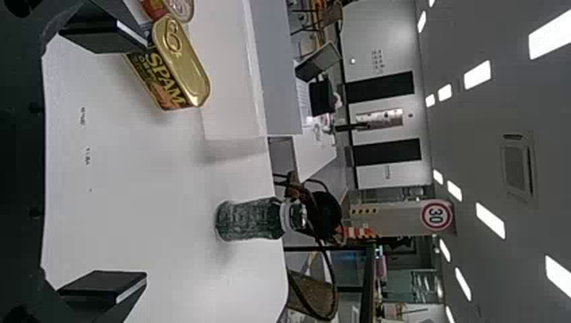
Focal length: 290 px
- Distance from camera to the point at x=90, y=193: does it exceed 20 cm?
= Yes.
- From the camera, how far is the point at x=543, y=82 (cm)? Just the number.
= 301
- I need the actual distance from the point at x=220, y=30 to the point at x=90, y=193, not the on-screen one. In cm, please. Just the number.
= 28
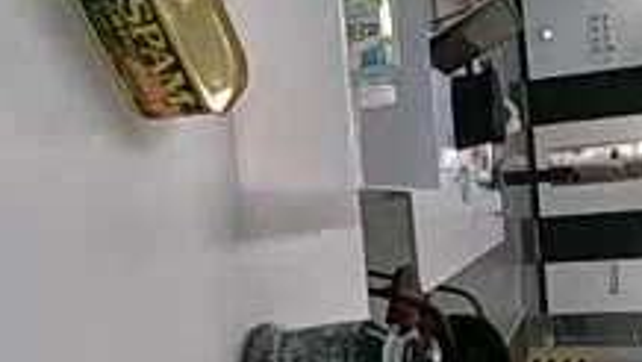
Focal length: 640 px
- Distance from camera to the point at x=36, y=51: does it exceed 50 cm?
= No.
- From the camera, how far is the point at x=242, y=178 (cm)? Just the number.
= 46
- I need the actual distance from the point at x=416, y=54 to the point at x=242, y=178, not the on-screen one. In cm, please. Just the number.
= 30
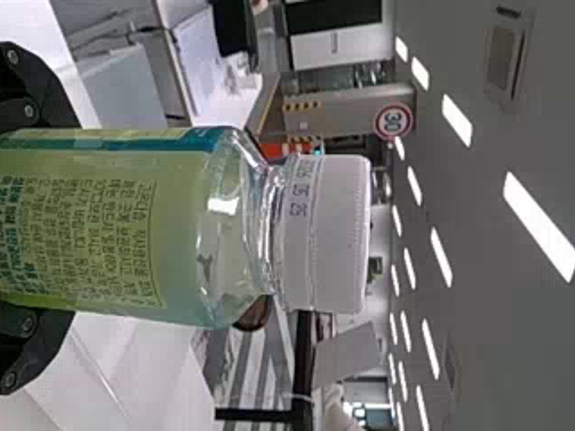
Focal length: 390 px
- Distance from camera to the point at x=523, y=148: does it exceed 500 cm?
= No.
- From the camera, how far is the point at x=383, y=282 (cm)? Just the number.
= 1066
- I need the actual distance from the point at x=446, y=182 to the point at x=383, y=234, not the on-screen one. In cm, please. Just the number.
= 519
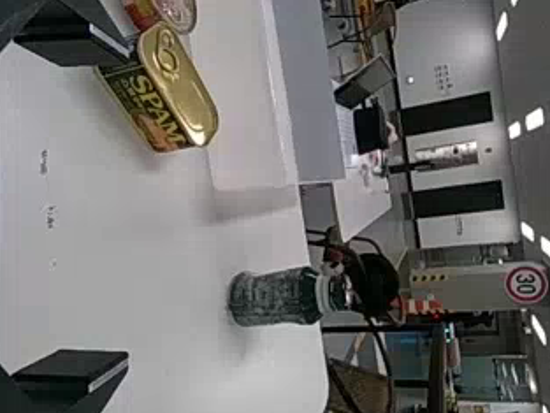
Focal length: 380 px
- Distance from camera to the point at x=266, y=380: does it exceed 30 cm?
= Yes.
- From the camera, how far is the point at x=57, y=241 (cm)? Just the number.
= 27
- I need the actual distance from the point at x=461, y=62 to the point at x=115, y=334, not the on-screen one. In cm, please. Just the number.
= 759
